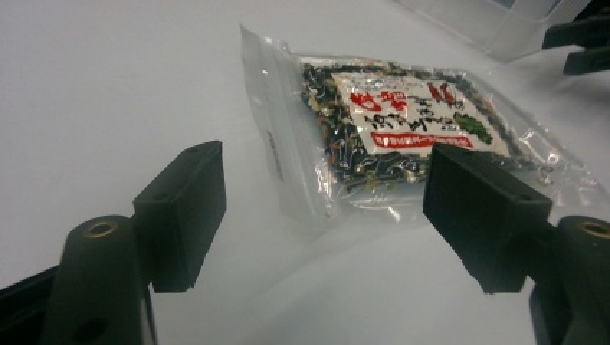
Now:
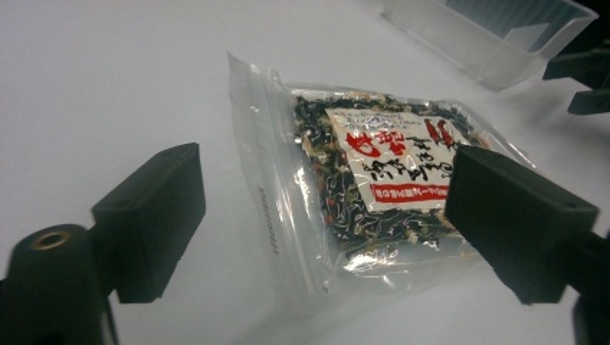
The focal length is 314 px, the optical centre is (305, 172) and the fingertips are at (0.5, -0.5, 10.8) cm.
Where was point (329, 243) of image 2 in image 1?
[331, 179]
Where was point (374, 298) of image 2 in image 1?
[373, 224]
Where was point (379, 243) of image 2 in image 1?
[378, 180]
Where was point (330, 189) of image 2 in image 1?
[333, 136]
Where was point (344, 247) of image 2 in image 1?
[345, 182]
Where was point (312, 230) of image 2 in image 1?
[316, 168]
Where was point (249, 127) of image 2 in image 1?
[260, 86]
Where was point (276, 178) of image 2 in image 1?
[284, 127]
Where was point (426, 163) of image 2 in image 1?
[426, 117]
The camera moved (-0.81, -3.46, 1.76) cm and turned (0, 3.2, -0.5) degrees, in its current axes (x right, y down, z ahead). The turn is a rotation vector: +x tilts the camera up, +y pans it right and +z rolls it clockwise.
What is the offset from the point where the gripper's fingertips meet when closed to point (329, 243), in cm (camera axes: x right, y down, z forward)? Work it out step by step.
Match in image 1: (331, 179)
Lens distortion: small
Without the rotation = (331, 179) rotated by (0, -3.2, 0.5) degrees = (313, 179)
Parallax in y = 179 - 243 = -64 px
Pixels from centre = 179 - 172 = 7 px
Depth = (focal length × move down - pixels from centre × move ahead) / parallax = (314 × (-3.46) - 7 × 1.76) / (-64) = (-1086.44 - 12.32) / (-64) = -1098.76 / (-64) = 17.2 cm
Right of the camera = (x - centre x) × depth / focal length = (329 - 305) × 17.2 / 314 = 1.3 cm
Down from the camera = (y - centre y) × depth / focal length = (243 - 172) × 17.2 / 314 = 3.9 cm
Offset = (right, down, depth) - fingertips = (1.3, 3.9, 17.2) - (0.5, -0.5, 10.8) = (0.8, 4.4, 6.4) cm
Is that point where the fingertips would close? no
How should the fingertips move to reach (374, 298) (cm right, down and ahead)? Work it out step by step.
Match in image 1: (373, 224)
Lens distortion: small
Without the rotation = (373, 224) rotated by (0, -3.2, 0.5) degrees = (354, 224)
Parallax in y = 224 - 298 = -74 px
Pixels from centre = 224 - 172 = 52 px
Depth = (focal length × move down - pixels from centre × move ahead) / parallax = (314 × (-3.46) - 52 × 1.76) / (-74) = (-1086.44 - 91.52) / (-74) = -1177.96 / (-74) = 15.9 cm
Right of the camera = (x - centre x) × depth / focal length = (374 - 305) × 15.9 / 314 = 3.5 cm
Down from the camera = (y - centre y) × depth / focal length = (298 - 172) × 15.9 / 314 = 6.4 cm
Offset = (right, down, depth) - fingertips = (3.5, 6.4, 15.9) - (0.5, -0.5, 10.8) = (3.0, 6.9, 5.1) cm
Is that point where the fingertips would close? no
